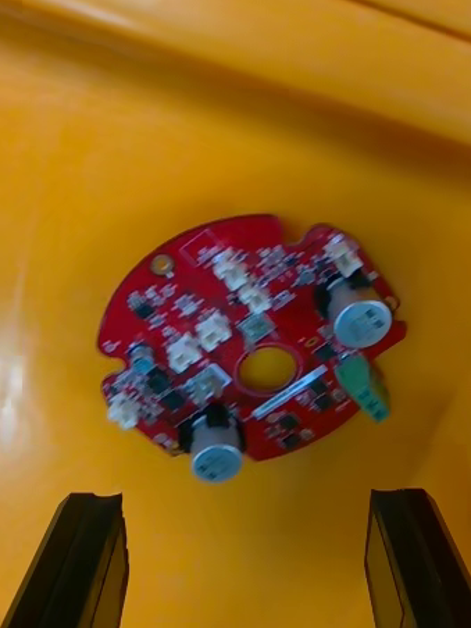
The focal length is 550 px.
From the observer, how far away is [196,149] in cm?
15.2

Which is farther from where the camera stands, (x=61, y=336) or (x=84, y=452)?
(x=84, y=452)

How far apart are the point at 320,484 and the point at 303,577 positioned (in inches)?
1.85

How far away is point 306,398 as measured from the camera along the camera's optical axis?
0.184 m

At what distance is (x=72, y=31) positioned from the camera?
13.7 cm

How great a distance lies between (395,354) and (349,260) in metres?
0.047

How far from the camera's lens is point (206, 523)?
0.700 ft

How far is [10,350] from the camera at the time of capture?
180 mm

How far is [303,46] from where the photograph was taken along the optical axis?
82mm

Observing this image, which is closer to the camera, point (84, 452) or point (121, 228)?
point (121, 228)

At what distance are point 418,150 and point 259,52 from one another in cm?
8.5

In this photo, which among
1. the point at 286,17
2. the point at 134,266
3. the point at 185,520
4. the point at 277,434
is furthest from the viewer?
the point at 185,520

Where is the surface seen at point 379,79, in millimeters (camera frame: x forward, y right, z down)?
(84, 23, -38)

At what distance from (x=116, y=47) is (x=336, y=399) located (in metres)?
0.127

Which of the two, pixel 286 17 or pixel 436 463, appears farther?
pixel 436 463

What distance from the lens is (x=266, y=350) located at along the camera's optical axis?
0.174 m

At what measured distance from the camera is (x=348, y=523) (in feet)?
0.703

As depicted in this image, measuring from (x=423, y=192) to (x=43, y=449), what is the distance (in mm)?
153

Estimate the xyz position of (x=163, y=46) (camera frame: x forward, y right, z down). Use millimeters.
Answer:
(84, -12, -43)

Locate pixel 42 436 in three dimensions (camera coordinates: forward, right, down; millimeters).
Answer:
(195, -66, 42)

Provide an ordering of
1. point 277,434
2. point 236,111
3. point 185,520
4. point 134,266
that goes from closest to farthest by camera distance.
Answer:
1. point 236,111
2. point 134,266
3. point 277,434
4. point 185,520

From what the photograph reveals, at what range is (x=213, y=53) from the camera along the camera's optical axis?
0.083 m
